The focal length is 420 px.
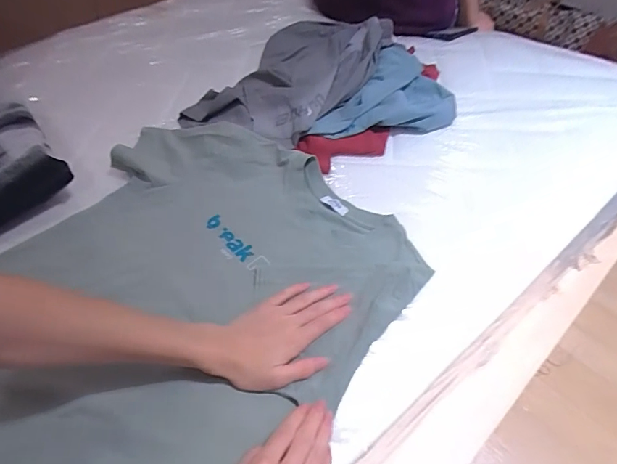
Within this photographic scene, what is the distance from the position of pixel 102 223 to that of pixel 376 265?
1.229ft

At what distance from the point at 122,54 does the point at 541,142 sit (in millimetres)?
858

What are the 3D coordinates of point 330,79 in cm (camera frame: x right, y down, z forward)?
(3.8, -26.2, 72.2)

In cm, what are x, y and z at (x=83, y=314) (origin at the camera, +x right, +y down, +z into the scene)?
(-19.6, 7.1, 36.2)

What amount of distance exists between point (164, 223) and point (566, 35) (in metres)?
1.666

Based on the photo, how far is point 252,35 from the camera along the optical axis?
0.877 metres

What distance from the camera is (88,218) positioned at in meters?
0.575

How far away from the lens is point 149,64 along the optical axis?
0.906 metres

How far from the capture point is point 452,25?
97.3cm

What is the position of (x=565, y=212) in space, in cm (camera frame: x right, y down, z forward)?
(37.4, -2.9, 63.3)

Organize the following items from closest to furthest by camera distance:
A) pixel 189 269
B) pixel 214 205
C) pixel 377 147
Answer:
pixel 189 269 < pixel 214 205 < pixel 377 147

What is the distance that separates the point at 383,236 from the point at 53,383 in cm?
41.9

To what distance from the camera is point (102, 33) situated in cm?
90.0

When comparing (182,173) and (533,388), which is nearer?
(182,173)

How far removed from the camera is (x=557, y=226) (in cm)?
62.6

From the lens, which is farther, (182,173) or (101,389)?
(182,173)

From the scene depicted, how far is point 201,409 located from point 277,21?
82.1cm

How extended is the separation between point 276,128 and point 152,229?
10.08 inches

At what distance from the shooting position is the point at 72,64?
877 millimetres

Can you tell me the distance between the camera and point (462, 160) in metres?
0.683

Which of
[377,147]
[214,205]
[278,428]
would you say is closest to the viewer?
[278,428]

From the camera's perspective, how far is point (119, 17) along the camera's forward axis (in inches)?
37.49

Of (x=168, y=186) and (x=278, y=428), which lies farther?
(x=168, y=186)
